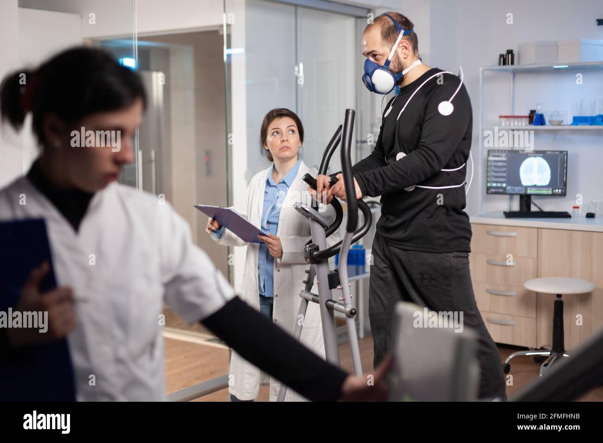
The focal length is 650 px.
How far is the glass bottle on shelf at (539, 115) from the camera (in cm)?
389.8
